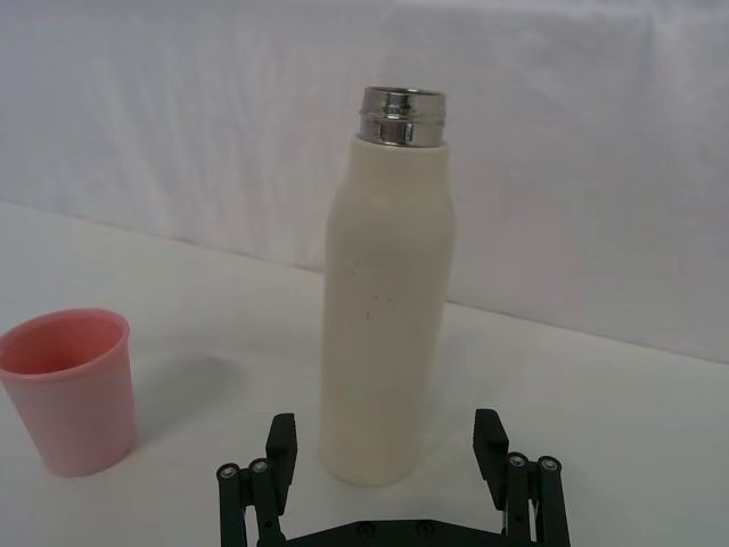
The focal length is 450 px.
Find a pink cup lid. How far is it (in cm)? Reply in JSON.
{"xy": [72, 389], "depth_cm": 23.6}
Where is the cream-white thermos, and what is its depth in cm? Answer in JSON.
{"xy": [384, 320], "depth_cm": 22.3}
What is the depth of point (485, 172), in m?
0.422
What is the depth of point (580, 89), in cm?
36.6
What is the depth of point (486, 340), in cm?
43.7
